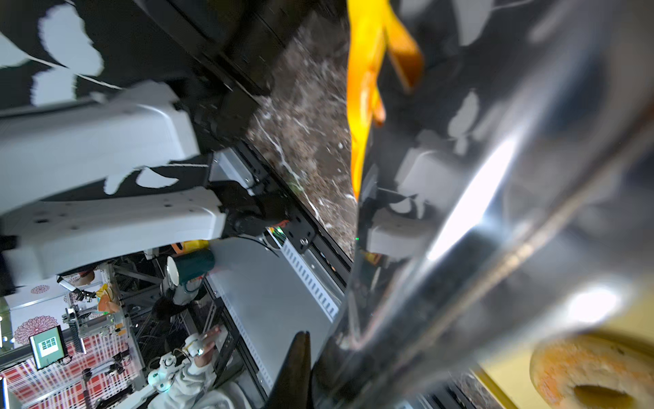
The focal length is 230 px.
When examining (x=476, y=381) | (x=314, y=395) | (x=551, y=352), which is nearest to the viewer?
(x=314, y=395)

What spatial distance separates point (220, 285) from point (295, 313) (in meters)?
0.352

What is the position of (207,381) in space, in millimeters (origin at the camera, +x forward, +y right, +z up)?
(826, -420, -575)

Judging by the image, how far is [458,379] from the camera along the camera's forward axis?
0.304 m

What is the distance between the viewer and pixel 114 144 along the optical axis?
0.199m

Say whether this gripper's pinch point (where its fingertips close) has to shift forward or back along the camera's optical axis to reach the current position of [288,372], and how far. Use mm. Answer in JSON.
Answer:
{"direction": "back", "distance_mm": 27}

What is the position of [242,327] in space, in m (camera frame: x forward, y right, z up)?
(0.685, -0.245, -0.326)

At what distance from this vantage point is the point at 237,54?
0.222 metres

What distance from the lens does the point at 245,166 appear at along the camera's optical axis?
543mm

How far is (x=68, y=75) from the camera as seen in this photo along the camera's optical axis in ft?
1.274

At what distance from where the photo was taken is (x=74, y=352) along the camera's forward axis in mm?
2341

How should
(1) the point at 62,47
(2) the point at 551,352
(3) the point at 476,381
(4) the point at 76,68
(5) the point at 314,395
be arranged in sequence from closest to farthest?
1. (5) the point at 314,395
2. (2) the point at 551,352
3. (3) the point at 476,381
4. (1) the point at 62,47
5. (4) the point at 76,68

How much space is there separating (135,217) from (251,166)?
0.944ft

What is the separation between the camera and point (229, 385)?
848 millimetres

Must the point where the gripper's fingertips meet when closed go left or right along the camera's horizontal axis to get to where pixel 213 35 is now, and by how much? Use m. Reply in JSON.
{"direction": "left", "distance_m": 0.097}

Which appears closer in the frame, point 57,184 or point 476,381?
point 57,184

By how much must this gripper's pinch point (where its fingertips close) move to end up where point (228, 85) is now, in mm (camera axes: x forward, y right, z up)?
(134, -97, 168)

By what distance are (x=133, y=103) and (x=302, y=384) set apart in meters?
0.251

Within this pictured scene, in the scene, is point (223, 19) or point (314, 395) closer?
point (314, 395)

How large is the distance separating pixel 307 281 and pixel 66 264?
1.103 ft

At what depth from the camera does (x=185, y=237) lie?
0.318 metres

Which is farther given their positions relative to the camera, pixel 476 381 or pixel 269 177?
pixel 269 177

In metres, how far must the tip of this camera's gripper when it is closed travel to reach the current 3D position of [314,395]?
0.030

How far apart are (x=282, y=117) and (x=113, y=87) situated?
32.5 centimetres

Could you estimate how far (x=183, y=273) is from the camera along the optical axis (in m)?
0.660

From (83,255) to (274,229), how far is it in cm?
30.0

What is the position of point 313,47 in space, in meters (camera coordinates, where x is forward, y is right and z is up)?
(0.370, -0.017, 0.245)
